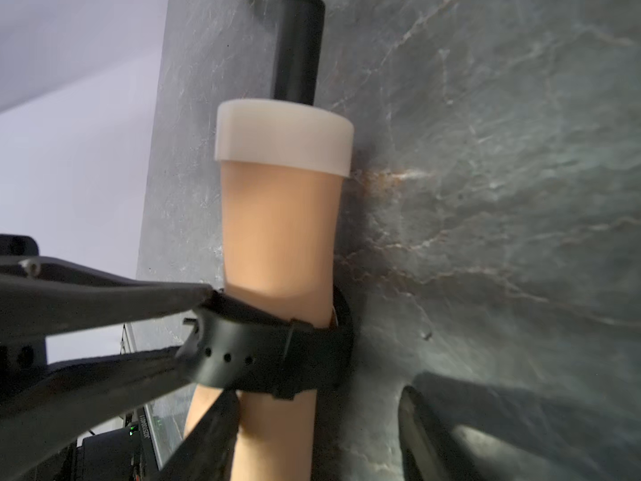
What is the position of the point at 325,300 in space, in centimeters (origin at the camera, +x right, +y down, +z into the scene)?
(0.2, 2.0, 11.0)

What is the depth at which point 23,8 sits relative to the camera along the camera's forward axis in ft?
1.484

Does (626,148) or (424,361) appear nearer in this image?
(626,148)

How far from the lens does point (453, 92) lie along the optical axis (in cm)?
9.1

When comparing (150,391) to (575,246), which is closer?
(575,246)

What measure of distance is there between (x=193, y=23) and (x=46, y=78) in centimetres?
31.9

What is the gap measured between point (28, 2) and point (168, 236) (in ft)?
1.436

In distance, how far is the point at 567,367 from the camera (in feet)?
0.219

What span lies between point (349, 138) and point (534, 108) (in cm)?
5.2

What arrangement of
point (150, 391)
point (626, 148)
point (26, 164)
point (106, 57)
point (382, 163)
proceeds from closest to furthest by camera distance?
point (626, 148) → point (150, 391) → point (382, 163) → point (26, 164) → point (106, 57)

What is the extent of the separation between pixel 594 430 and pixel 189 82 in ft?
1.351

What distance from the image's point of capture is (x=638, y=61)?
0.061 m

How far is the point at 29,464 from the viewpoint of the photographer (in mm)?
66

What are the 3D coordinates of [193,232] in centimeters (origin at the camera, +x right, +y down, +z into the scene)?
(-12.5, -0.8, 29.2)

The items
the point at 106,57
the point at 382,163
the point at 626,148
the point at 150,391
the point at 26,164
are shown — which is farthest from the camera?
the point at 106,57

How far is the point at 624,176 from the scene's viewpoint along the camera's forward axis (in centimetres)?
6.2

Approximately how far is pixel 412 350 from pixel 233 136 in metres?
0.085

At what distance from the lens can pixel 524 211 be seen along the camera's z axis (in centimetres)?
7.5

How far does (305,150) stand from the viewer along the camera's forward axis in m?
0.094

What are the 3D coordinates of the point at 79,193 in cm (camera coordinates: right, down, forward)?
(-42.6, -7.7, 52.1)

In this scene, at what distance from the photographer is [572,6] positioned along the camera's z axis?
2.75 inches

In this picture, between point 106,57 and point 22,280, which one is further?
point 106,57
